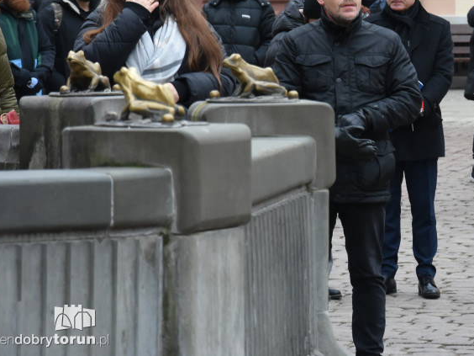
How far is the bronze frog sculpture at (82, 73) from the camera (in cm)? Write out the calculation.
Edges: (61, 87), (110, 87)
Actual size ≈ 16.8 cm
Size in pixels = 110 - 61 = 49 px
Focal length ≈ 2240 px
Depth = focal length × actual size / size in pixels = 2240 × 16.8 / 49 = 768.0 cm
